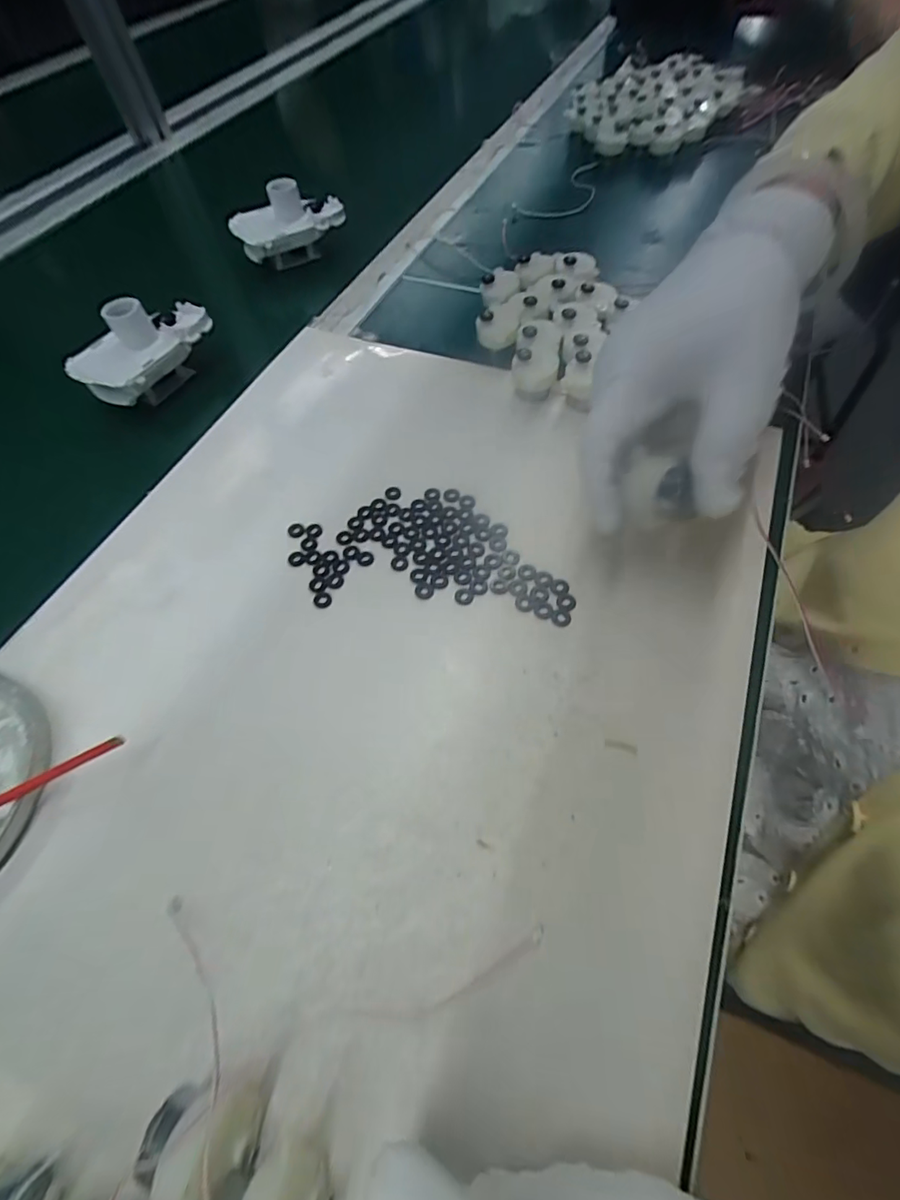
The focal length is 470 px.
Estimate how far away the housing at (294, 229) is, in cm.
44.5
